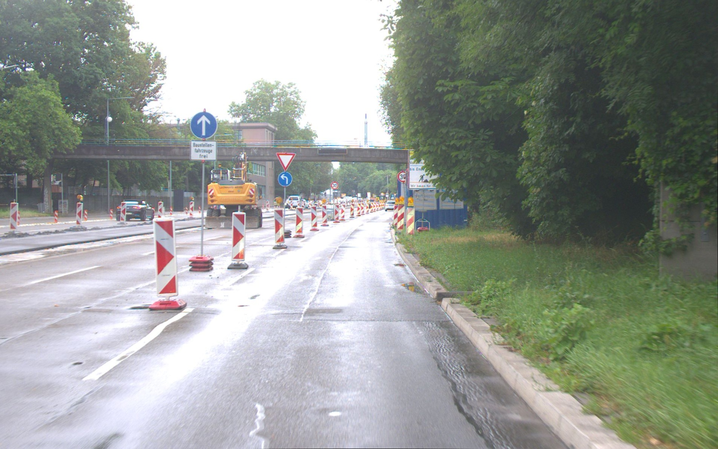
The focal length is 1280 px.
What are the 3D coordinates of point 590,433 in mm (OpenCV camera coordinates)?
(1415, 1282, 7754)

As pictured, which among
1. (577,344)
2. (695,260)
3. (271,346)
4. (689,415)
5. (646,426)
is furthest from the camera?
(695,260)

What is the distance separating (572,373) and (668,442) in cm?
284

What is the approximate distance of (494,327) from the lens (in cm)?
1414

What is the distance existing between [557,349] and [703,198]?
556 cm

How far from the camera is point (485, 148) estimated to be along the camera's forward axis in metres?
27.6

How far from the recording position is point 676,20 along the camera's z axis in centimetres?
1564

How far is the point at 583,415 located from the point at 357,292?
1225 cm

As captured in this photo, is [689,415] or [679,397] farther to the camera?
[679,397]

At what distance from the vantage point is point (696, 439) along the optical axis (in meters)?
6.81

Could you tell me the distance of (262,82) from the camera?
28.0 metres

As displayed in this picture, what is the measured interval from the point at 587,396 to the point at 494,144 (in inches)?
756

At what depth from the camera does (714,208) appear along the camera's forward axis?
53.8 ft

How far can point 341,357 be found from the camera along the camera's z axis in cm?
1235

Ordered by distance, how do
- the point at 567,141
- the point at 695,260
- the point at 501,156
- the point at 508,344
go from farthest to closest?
the point at 501,156
the point at 567,141
the point at 695,260
the point at 508,344

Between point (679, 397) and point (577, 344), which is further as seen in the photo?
point (577, 344)

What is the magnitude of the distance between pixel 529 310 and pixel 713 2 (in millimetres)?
4777

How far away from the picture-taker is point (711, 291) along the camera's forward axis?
14.1m

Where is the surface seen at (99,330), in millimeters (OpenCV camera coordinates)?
(-2952, 1255, 14718)

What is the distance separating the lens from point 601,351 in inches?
385

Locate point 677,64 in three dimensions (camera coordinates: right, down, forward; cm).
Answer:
(388, -187, 1551)

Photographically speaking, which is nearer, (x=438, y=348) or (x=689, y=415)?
(x=689, y=415)

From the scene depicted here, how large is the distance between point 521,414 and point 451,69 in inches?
756
